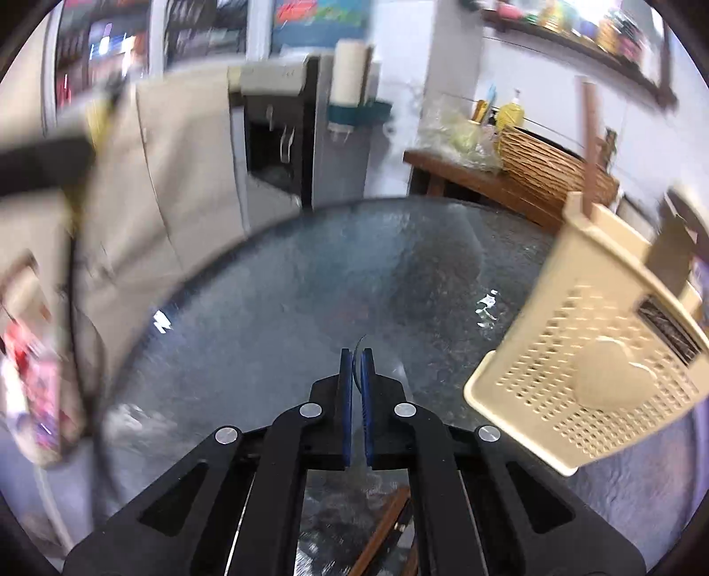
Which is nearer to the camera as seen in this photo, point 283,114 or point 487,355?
point 487,355

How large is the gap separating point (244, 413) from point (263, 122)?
79.5 centimetres

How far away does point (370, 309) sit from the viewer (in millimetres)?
256

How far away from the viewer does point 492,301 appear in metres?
0.28

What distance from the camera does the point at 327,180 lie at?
2.533 ft

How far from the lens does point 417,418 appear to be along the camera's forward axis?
0.243ft

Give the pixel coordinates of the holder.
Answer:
(590, 354)

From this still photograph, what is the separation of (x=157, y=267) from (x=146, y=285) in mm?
82

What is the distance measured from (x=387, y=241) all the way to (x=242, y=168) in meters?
0.76

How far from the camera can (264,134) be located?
0.72 m

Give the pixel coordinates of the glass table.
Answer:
(310,287)

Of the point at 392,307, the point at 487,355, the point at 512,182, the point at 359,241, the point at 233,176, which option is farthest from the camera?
the point at 233,176

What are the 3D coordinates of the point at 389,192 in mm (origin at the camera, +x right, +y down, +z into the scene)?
(119, -311, 867)

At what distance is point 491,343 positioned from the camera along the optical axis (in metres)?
0.23

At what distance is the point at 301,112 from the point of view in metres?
0.56

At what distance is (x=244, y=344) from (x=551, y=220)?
0.64 m

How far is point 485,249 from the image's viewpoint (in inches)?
13.88

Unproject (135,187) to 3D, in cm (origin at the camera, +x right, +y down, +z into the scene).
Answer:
(-65.1, -29.3, 58.0)

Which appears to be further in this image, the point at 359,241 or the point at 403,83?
the point at 403,83
